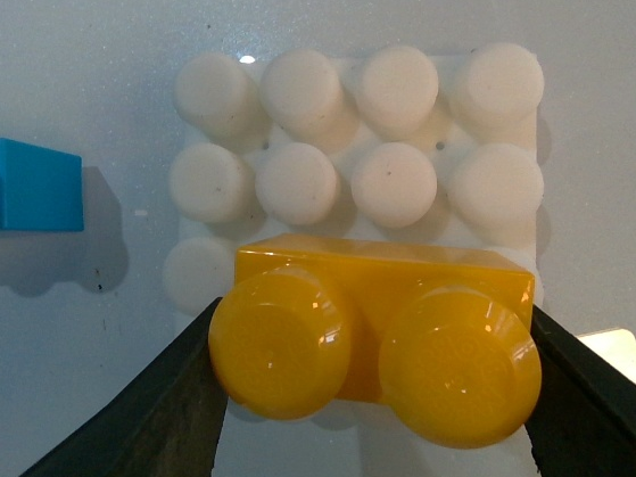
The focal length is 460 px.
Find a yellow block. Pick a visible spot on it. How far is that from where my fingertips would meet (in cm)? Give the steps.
Where the fingertips would meet: at (366, 314), depth ≈ 10.2 cm
Yellow block: at (412, 328), depth ≈ 7.5 cm
Forward = object depth − fingertip depth = 7.5 − 10.2 = -2.7 cm
Right of the fingertips ≈ 0.5 cm
Down from the fingertips ≈ -0.3 cm
Distance = √(forward² + right² + down²) = √((-2.7)² + 0.5² + (-0.3)²) = 2.8 cm
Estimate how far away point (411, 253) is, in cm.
10.4
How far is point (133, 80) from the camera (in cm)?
18.6
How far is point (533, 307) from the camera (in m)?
0.086
